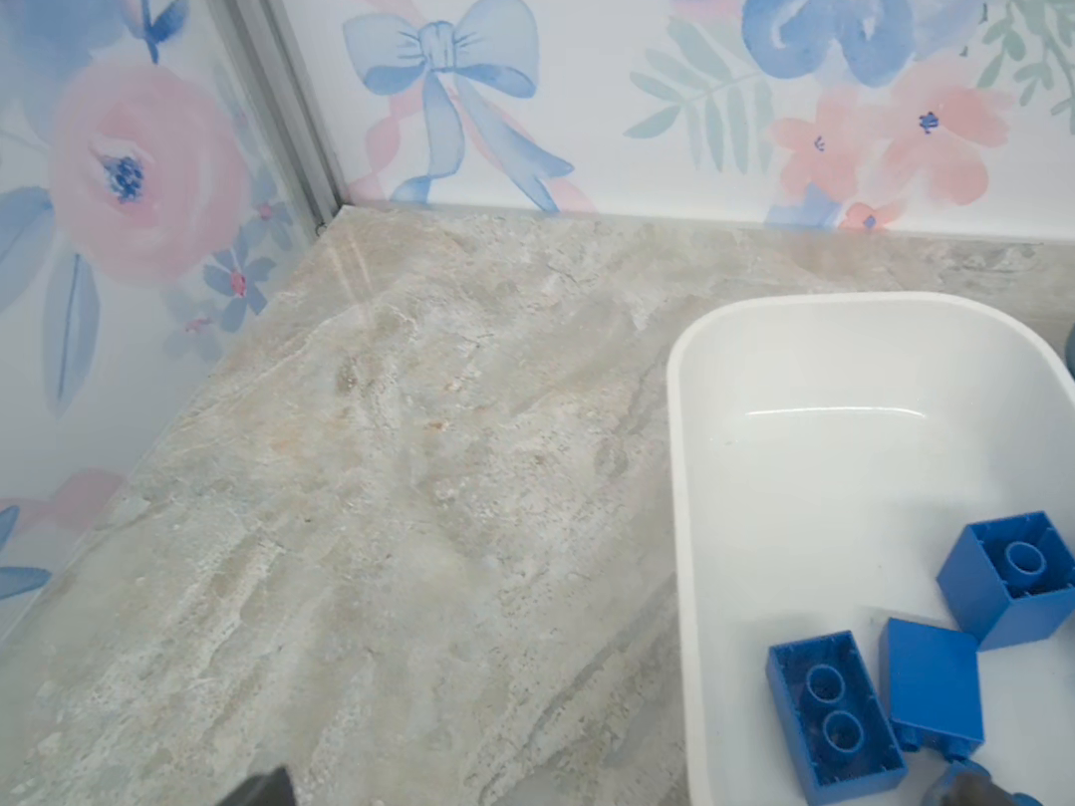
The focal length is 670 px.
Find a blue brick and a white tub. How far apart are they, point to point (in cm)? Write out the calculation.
Blue brick: at (932, 685), depth ≈ 24.7 cm
White tub: at (872, 419), depth ≈ 34.3 cm
Offset across the image ≈ 9.3 cm
Depth offset = 34.3 − 24.7 = 9.6 cm
Total distance = √(offset across the image² + depth offset²) = √(9.3² + 9.6²) = 13.4 cm
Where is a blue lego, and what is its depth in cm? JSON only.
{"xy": [845, 751], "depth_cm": 22.7}
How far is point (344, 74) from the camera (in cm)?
49.2
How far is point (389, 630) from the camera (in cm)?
29.2
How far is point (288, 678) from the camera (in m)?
0.281
